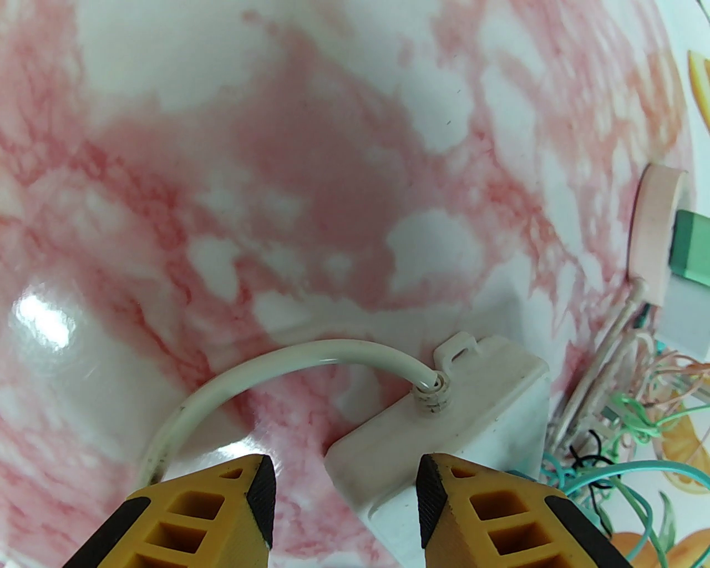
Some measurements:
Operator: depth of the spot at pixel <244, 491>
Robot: 6.9 cm
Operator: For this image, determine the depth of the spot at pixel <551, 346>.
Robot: 16.1 cm
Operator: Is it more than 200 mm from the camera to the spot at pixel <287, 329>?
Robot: nope
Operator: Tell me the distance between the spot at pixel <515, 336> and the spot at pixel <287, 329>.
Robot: 9.8 cm
